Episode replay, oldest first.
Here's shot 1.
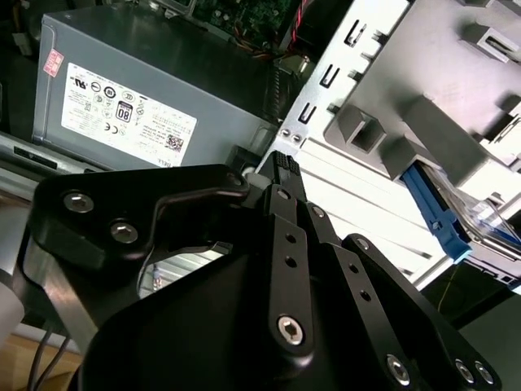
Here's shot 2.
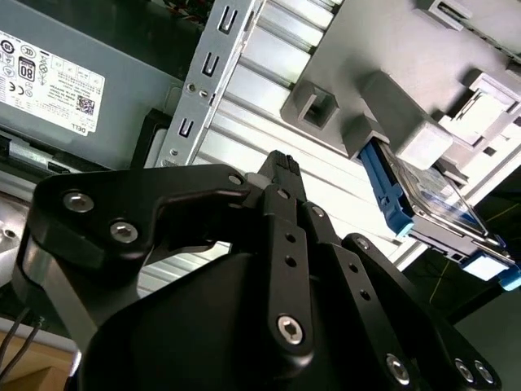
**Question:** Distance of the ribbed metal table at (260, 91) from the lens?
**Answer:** 337 mm

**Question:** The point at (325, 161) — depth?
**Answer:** 378 mm

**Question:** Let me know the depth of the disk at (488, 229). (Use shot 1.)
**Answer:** 270 mm

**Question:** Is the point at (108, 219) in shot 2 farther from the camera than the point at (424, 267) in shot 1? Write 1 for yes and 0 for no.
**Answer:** 0

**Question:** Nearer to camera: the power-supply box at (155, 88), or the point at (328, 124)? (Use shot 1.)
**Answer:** The power-supply box at (155, 88)

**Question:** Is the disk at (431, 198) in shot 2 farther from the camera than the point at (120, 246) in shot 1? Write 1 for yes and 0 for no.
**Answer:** 1

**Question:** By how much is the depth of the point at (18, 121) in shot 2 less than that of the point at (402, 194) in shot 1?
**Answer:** 206 mm

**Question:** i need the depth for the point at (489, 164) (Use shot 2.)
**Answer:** 370 mm

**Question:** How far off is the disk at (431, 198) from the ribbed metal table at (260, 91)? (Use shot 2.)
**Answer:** 193 mm

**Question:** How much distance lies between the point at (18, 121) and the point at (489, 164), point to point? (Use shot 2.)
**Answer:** 451 mm

